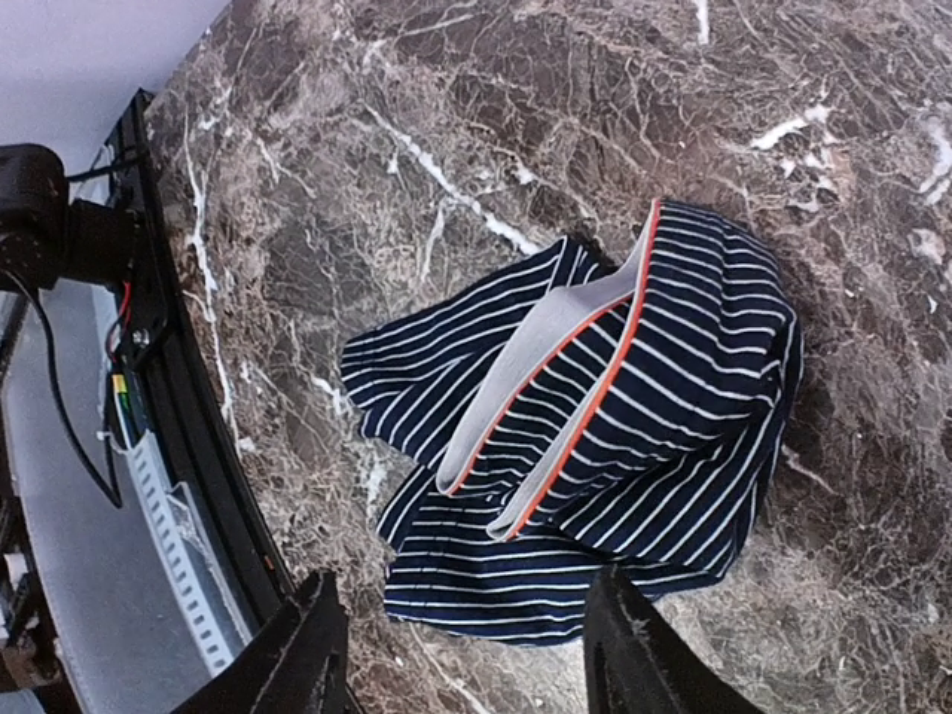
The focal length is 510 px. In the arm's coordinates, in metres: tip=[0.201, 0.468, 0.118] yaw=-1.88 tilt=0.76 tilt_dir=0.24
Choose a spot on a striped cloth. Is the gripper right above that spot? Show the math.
Striped cloth: at (629, 449)
Going straight down, the gripper lands at: (564, 548)
Offset right in the picture ≈ 0.027 m
Offset up in the picture ≈ 0.033 m
Picture right, in the arm's axes = (cos(yaw), sin(yaw)) = (cos(-1.88), sin(-1.88)) = (-0.304, -0.953)
Picture up, in the arm's axes = (-sin(yaw), cos(yaw)) = (0.953, -0.304)
Move = offset right × picture right + offset up × picture up = 0.027 × (-0.304, -0.953) + 0.033 × (0.953, -0.304) = (0.023, -0.036) m
Target = tip + move = (0.201, 0.468) + (0.023, -0.036) = (0.224, 0.432) m
Distance to move = √(0.023² + (-0.036)²) = 0.043 m
Lined up (within 0.02 m)? 0.043 ≥ 0.02, so no
